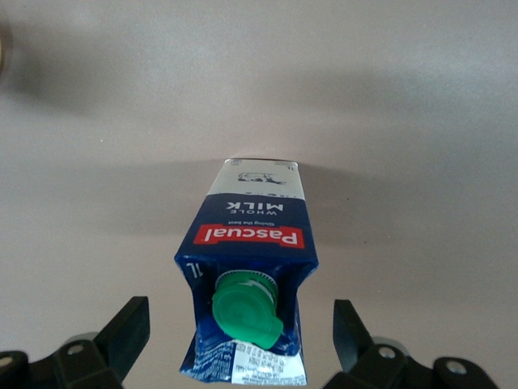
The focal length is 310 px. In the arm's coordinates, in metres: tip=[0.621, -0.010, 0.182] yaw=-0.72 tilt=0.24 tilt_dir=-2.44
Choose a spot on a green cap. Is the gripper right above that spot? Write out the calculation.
Green cap: at (247, 306)
Where the gripper would land: (241, 316)
Offset right in the image ≈ 0.005 m
Offset up in the image ≈ 0.024 m
Image right, in the arm's axes = (cos(yaw), sin(yaw)) = (cos(-0.72), sin(-0.72)) = (0.752, -0.659)
Image up, in the arm's axes = (-sin(yaw), cos(yaw)) = (0.659, 0.752)
Move = offset right * image right + offset up * image up = 0.005 * (0.752, -0.659) + 0.024 * (0.659, 0.752) = (0.020, 0.015) m
Target = tip + move = (0.621, -0.010) + (0.020, 0.015) = (0.641, 0.005) m
Length of the move = sqrt(0.020^2 + 0.015^2) = 0.025 m
Lined up (within 0.02 m)? 0.025 >= 0.02, so no
